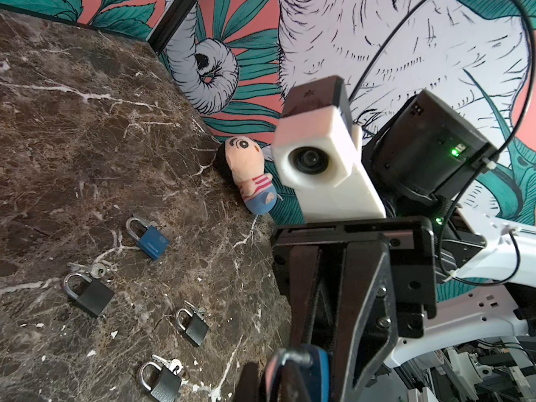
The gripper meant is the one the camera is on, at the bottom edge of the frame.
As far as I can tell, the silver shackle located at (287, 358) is 9 cm from the camera.
